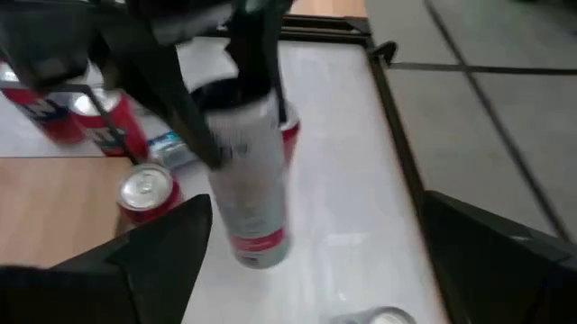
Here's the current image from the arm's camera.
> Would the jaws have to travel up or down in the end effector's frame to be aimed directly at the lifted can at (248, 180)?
down
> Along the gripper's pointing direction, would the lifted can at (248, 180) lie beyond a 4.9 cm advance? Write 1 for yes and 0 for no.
1
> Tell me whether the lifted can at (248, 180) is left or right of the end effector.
left
